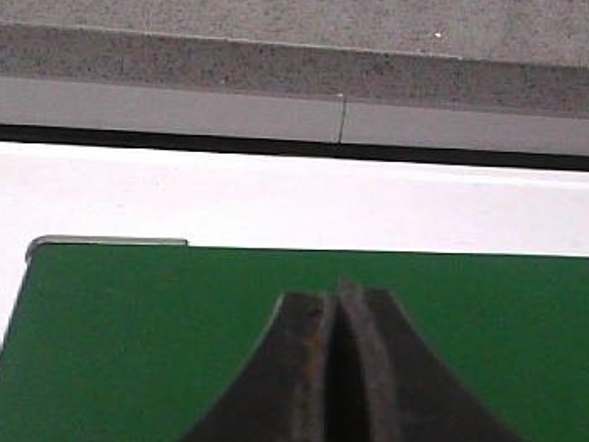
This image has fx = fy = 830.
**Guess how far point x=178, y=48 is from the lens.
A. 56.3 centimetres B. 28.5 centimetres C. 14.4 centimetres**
A.

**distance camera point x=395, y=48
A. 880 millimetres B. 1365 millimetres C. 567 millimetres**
C.

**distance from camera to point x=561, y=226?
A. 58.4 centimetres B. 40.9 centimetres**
A.

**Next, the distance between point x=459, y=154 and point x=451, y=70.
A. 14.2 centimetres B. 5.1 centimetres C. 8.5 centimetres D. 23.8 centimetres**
C.

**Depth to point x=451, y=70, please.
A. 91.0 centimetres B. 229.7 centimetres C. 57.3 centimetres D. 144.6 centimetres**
C.

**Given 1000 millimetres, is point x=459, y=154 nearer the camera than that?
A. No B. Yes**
B.

